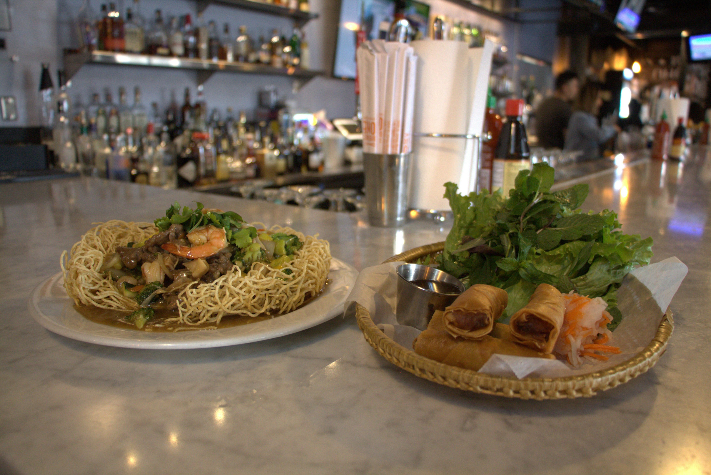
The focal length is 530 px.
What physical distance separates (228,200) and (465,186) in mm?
768

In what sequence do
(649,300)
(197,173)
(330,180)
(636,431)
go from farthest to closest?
(330,180), (197,173), (649,300), (636,431)

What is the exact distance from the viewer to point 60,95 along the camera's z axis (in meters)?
2.66

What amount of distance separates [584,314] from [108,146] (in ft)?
9.01

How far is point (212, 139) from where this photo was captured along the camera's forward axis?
3.28m

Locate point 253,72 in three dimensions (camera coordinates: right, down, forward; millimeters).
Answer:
(-658, -1067, 3428)

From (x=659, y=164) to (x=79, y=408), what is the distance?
3556 millimetres

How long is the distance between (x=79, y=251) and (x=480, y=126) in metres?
0.97

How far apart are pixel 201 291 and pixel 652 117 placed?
6.16 metres

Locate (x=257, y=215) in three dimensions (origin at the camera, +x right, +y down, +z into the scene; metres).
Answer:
(-0.27, -0.06, 1.48)

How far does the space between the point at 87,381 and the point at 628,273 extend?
0.69m

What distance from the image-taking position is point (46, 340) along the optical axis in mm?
686

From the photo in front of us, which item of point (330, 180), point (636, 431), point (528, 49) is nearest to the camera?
point (636, 431)

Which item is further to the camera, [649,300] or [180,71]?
[180,71]

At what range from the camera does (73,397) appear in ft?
1.78

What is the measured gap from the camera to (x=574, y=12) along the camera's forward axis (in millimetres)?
5816

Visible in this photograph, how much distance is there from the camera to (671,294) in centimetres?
65

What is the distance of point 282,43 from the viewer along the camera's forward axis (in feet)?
12.0

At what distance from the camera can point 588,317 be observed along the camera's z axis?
0.58m

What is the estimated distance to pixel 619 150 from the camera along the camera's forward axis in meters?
5.62

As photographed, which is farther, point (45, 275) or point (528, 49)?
point (528, 49)

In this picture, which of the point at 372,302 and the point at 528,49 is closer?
the point at 372,302

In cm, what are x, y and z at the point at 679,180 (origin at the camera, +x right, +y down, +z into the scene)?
(156, -28, 256)
